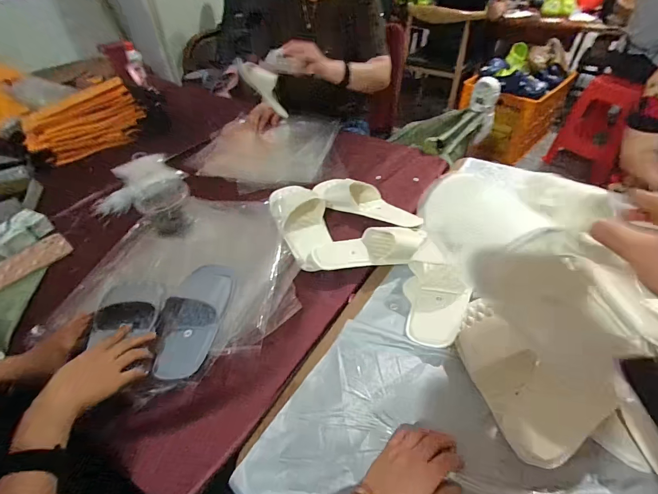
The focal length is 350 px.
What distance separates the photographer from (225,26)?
2.165m

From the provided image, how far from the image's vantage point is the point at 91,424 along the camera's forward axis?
1.574 feet

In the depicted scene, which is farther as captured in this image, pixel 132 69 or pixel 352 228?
pixel 132 69

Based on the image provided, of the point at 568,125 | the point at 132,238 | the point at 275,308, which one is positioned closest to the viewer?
the point at 275,308

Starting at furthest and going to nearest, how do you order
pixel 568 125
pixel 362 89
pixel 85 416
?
pixel 568 125 > pixel 362 89 > pixel 85 416

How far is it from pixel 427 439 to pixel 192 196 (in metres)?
0.689

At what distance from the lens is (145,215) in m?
0.794

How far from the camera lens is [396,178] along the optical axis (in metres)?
0.962

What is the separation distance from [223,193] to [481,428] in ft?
2.322

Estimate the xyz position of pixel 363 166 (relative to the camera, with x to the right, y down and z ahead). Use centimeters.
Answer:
(9.6, -22.3, 96.7)

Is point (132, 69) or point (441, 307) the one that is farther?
point (132, 69)

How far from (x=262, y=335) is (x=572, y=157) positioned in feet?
7.382

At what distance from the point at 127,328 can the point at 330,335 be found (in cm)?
33.6

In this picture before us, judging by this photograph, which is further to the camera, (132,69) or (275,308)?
(132,69)

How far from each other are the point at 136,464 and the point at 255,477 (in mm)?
175

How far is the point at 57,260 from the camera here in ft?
2.447

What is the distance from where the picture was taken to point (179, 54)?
2.195 meters

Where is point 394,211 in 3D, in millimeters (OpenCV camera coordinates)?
(159, -86, 841)

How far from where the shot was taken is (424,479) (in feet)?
1.385

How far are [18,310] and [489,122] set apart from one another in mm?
1531

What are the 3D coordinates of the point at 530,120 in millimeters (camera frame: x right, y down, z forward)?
(1139, -717, 1979)

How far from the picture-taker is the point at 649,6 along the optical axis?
161.6cm

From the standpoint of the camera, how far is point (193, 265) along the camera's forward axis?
2.400 ft
